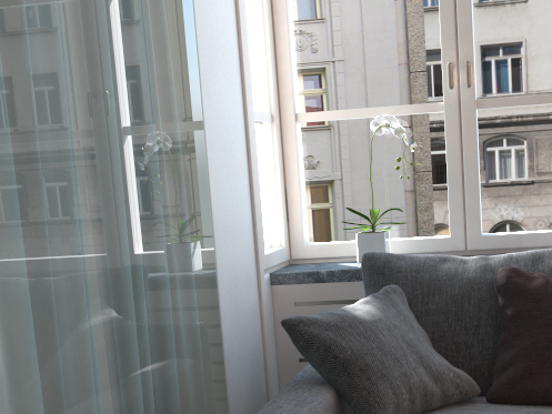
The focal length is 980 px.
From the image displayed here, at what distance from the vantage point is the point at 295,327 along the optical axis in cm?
280

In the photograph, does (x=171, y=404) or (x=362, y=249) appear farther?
(x=362, y=249)

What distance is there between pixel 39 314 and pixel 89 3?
727mm

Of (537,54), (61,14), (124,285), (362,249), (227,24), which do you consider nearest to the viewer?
(61,14)

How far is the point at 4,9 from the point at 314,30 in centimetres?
6132

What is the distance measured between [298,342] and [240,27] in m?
1.15

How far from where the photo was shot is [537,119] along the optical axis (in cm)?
5770

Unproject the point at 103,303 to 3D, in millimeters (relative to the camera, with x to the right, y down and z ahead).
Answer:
(-372, 211, 2155)

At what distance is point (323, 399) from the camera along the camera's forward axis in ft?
8.56

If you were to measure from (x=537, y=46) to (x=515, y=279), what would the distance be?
57.3m

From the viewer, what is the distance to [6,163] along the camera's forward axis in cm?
181

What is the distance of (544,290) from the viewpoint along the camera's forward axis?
9.59ft

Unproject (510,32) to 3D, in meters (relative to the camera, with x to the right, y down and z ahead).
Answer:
(13.70, -10.12, 58.28)

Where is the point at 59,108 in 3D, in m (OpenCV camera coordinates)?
(-0.43, -0.19, 2.04)

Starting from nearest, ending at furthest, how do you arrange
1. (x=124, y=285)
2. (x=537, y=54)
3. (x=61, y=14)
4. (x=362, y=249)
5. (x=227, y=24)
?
(x=61, y=14), (x=124, y=285), (x=227, y=24), (x=362, y=249), (x=537, y=54)

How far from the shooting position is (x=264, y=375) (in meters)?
3.40

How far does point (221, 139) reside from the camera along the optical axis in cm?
311

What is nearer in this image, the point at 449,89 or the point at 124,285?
the point at 124,285

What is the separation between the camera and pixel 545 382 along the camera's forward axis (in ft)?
9.07

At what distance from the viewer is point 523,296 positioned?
293 cm

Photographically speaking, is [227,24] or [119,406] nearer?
[119,406]

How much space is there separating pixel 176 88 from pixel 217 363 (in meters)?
0.80

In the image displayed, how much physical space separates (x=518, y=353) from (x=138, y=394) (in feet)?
3.87
